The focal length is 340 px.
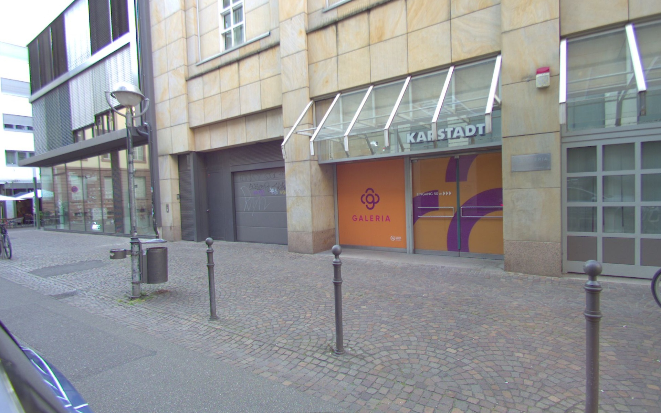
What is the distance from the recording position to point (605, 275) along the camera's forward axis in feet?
18.3

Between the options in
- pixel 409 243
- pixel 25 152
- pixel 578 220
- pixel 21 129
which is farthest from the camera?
pixel 21 129

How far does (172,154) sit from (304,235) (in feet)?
21.4

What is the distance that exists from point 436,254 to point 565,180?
9.98 feet

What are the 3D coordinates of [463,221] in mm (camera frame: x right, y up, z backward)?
(3015, -332, -7509)

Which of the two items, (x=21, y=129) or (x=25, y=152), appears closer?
(x=25, y=152)

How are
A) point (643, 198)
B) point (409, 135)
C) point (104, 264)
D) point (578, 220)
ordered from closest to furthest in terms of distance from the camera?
point (643, 198)
point (578, 220)
point (409, 135)
point (104, 264)

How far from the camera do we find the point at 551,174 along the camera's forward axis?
569cm

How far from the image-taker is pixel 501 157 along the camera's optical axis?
703 centimetres

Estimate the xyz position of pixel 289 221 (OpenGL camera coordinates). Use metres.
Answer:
(-1.07, -0.46, -10.23)

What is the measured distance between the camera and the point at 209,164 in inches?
478

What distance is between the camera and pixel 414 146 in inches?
291

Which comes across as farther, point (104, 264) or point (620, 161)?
point (104, 264)

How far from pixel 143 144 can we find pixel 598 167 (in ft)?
48.7

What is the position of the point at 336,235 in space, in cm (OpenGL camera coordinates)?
(31, -82, -948)

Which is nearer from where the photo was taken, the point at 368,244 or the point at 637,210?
the point at 637,210

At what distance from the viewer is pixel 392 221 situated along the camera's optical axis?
852 cm

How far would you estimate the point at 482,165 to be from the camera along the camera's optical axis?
7.26m

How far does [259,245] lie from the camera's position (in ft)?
34.5

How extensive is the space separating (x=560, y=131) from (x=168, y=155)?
1166cm

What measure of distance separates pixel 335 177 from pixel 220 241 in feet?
16.5

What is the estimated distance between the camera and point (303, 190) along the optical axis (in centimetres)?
876

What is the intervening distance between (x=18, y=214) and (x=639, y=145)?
41704 millimetres
